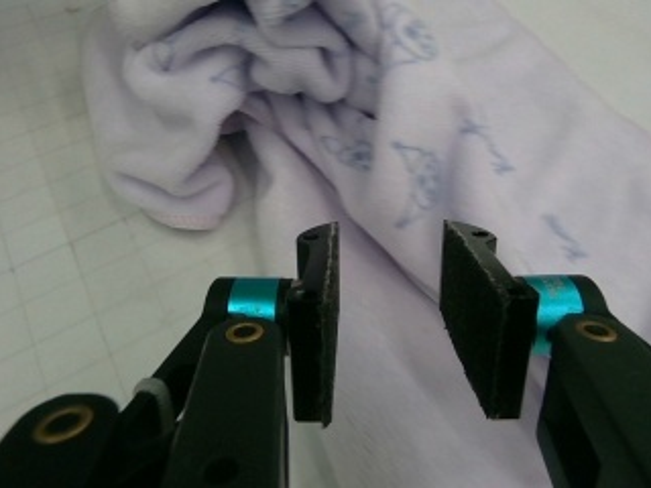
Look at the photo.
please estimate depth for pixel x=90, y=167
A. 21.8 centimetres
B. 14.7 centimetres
A
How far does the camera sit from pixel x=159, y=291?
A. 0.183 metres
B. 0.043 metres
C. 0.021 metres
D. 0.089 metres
A
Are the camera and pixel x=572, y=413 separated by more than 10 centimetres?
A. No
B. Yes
A
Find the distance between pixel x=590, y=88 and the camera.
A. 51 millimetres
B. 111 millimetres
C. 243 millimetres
C
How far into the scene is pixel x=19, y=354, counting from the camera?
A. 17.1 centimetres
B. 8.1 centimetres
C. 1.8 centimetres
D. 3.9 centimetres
A
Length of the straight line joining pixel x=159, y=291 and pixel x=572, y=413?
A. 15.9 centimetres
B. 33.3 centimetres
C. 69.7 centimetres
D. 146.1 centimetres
A
